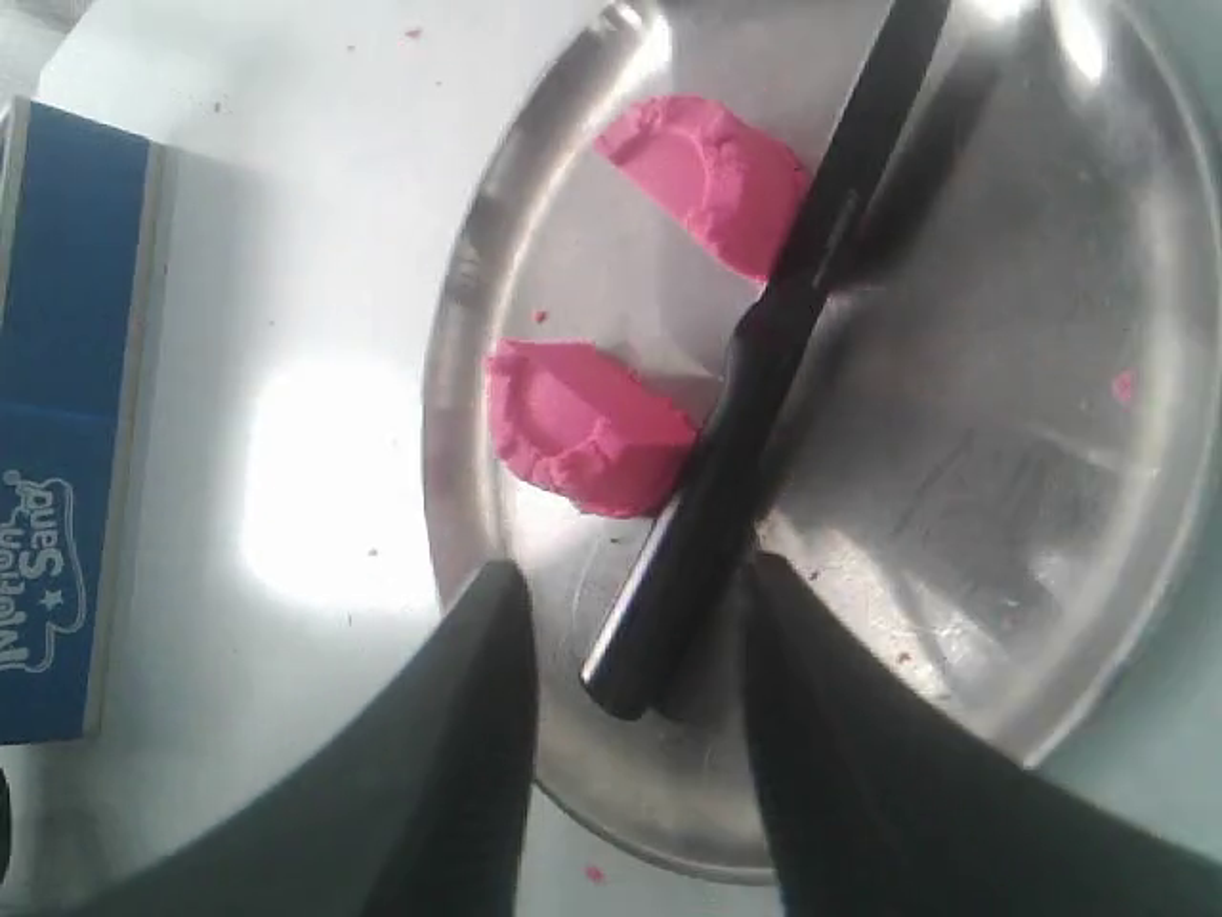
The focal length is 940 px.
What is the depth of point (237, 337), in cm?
52.6
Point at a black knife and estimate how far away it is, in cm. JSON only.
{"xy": [766, 363], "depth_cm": 24.1}
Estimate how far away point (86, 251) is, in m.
0.606
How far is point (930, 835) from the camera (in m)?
0.071
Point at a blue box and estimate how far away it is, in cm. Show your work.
Position in the image: (65, 421)
Edge pixels: (47, 743), (85, 119)
Size in pixels = √((85 − 47)² + (743 − 119)²) = 625 px
Actual size ≈ 38.9 cm
Depth = focal length × actual size / size in pixels = 940 × 38.9 / 625 = 58.5 cm
